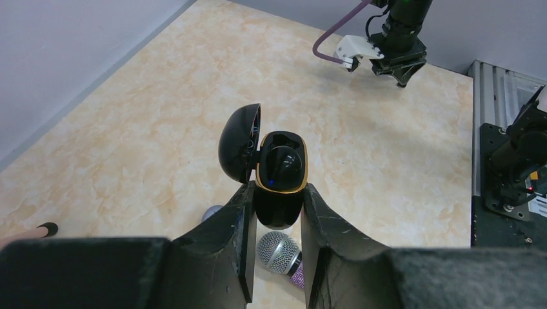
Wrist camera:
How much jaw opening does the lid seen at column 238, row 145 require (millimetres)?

16 millimetres

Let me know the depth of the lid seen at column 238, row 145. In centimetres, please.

11.4 centimetres

